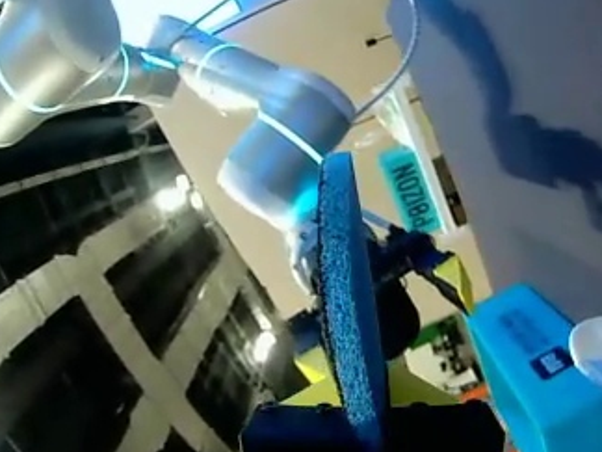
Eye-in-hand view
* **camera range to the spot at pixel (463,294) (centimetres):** 22.1
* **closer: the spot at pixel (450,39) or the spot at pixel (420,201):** spot at pixel (450,39)
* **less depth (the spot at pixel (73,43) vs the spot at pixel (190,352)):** spot at pixel (73,43)
